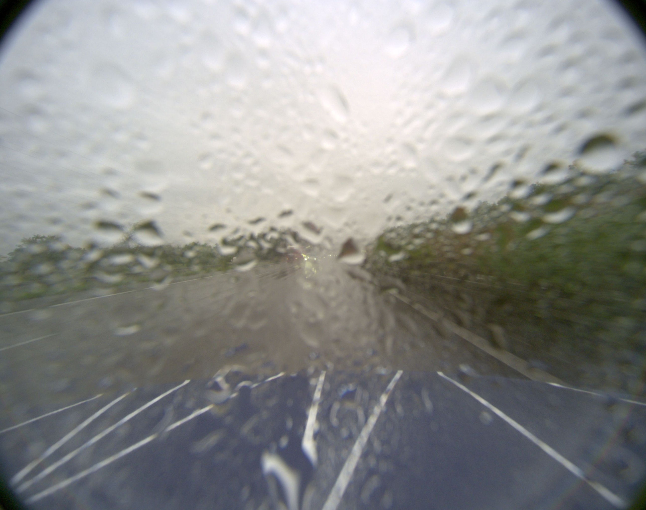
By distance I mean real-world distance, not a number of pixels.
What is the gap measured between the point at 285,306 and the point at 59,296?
41.4 ft

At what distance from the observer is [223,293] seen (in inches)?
404

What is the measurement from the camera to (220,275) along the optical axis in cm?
2075

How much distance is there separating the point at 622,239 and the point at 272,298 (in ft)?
28.0

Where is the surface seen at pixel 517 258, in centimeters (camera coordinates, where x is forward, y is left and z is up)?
(412, -351, -2)

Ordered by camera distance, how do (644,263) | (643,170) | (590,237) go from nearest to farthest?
(644,263)
(590,237)
(643,170)

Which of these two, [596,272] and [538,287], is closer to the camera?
[596,272]

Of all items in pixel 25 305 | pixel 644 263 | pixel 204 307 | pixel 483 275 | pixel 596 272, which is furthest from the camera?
pixel 25 305

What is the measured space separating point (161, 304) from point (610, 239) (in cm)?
1130

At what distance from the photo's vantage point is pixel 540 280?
3389 mm

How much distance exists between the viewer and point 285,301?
23.4 feet

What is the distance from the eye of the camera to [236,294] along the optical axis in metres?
9.78

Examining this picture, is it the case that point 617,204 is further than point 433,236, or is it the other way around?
point 433,236

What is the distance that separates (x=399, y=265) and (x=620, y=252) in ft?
25.4

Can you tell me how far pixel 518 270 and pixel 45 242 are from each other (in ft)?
230

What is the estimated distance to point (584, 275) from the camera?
9.87 ft

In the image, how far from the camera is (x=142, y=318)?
20.8ft

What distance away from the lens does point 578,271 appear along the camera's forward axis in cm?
303

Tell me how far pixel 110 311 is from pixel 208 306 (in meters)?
3.12

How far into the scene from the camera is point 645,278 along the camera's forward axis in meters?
2.50

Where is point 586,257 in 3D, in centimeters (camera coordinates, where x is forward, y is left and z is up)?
(302, -349, 0)

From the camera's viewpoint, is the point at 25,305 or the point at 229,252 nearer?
the point at 25,305

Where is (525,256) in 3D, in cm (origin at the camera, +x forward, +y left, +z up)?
(405, -360, 1)
